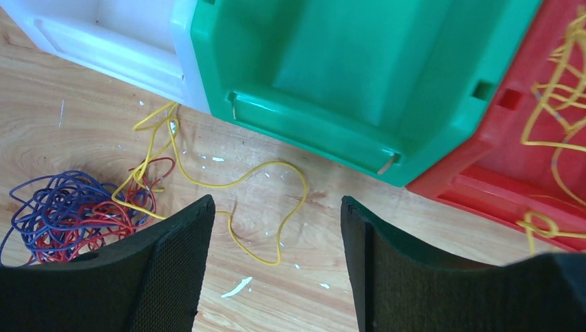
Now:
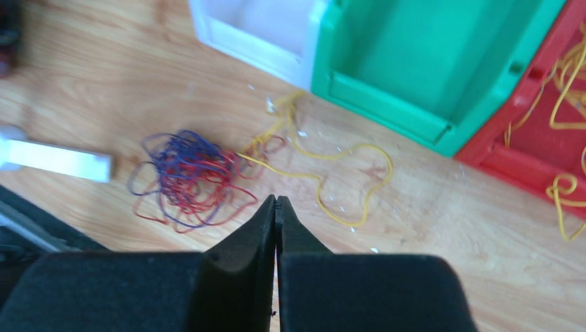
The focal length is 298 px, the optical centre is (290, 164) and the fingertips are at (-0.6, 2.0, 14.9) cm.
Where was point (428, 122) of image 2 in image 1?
[371, 149]
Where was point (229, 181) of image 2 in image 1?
[134, 231]
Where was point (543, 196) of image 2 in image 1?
[515, 227]
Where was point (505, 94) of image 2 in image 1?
[471, 126]
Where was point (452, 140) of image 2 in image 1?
[402, 171]
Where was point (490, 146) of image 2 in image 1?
[451, 180]
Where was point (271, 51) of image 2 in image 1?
[144, 64]
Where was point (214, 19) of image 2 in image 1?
[50, 20]
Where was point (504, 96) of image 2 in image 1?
[469, 129]
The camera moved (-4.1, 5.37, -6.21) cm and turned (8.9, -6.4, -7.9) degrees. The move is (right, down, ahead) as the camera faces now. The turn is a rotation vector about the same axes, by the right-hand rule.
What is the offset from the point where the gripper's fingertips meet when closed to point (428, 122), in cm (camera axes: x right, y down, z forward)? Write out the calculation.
In image 1: (371, 149)
Lens distortion: small
Without the rotation = (371, 149) rotated by (-8.9, 6.4, 7.9) degrees = (407, 210)
Parallax in y = 210 - 122 = 88 px
Pixels from centre = 210 - 164 = 46 px
Depth = (focal length × move down - pixels from centre × move ahead) / parallax = (298 × 5.37 - 46 × (-6.21)) / 88 = (1600.26 - (-285.66)) / 88 = 1885.92 / 88 = 21.4 cm
Right of the camera ≈ 10.1 cm
Down from the camera ≈ -3.1 cm
From the fingertips = (right, down, depth) - fingertips = (10.1, -3.1, 21.4) - (-0.6, 2.0, 14.9) = (10.7, -5.1, 6.5) cm
If I closed now, would that point be between the fingertips? no
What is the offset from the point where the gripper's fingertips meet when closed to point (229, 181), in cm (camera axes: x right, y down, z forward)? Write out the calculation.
In image 1: (134, 231)
Lens distortion: small
Without the rotation = (134, 231) rotated by (-8.9, 6.4, 7.9) degrees = (158, 257)
Parallax in y = 257 - 181 = 76 px
Pixels from centre = 257 - 164 = 93 px
Depth = (focal length × move down - pixels from centre × move ahead) / parallax = (298 × 5.37 - 93 × (-6.21)) / 76 = (1600.26 - (-577.53)) / 76 = 2177.79 / 76 = 28.7 cm
Right of the camera = (x - centre x) × depth / focal length = (229 - 290) × 28.7 / 298 = -5.9 cm
Down from the camera = (y - centre y) × depth / focal length = (181 - 164) × 28.7 / 298 = 1.6 cm
From the fingertips = (right, down, depth) - fingertips = (-5.9, 1.6, 28.7) - (-0.6, 2.0, 14.9) = (-5.3, -0.4, 13.8) cm
If I closed now, would that point be between the fingertips? no
